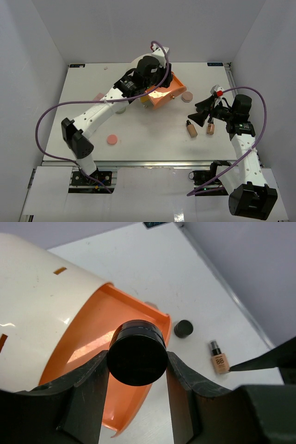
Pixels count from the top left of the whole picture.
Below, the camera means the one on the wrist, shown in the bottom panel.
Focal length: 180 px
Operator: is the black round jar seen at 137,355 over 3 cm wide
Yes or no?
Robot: Yes
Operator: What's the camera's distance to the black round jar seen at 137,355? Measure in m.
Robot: 0.133
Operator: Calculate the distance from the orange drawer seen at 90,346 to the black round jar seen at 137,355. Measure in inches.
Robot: 6.8
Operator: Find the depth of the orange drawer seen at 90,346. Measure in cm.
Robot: 28.5
